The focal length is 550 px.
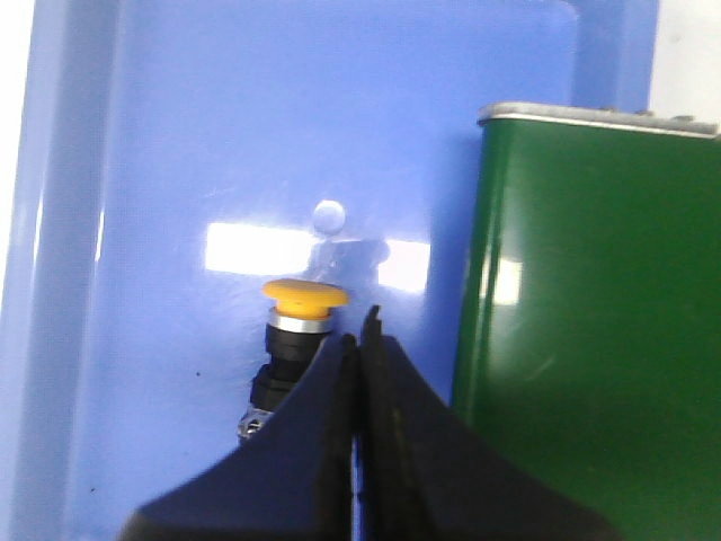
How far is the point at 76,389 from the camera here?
10.06 inches

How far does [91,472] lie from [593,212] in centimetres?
24.6

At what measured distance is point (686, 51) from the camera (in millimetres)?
260

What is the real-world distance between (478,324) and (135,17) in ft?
0.688

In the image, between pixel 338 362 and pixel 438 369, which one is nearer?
pixel 338 362

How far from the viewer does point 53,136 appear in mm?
231

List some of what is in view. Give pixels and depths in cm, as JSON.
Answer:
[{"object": "blue tray", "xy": [170, 169], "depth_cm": 26.2}, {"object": "button", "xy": [294, 327], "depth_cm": 22.9}]

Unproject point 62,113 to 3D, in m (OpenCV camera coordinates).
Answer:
(-0.126, -0.056, 0.234)

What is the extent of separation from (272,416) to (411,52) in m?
0.215

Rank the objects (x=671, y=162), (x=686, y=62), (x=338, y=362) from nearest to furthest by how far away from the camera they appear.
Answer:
(x=338, y=362)
(x=671, y=162)
(x=686, y=62)

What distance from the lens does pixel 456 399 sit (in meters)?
0.205

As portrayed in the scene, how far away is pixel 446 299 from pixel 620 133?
104 millimetres

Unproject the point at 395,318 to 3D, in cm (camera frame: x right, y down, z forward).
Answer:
(1.6, 3.4, 26.0)

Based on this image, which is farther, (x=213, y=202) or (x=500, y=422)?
(x=213, y=202)

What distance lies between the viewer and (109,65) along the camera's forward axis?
258 millimetres

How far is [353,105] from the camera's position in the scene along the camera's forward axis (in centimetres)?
26.1

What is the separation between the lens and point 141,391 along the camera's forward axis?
262 mm

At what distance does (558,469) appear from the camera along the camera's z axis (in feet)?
0.648
